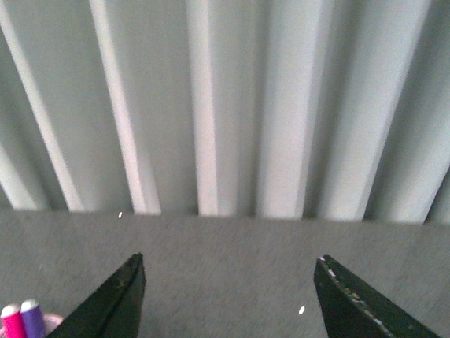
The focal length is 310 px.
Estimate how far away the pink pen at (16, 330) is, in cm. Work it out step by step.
Real size ≈ 1.7 cm
Opposite edges: (5, 334), (24, 329)
Apparent size = √((24 - 5)² + (334 - 329)²) = 20 px
Depth = focal length · real size / apparent size = 310 · 1.7 / 20 = 26.4 cm
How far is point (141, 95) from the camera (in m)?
0.454
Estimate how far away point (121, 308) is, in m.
0.080
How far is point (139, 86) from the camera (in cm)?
44.6
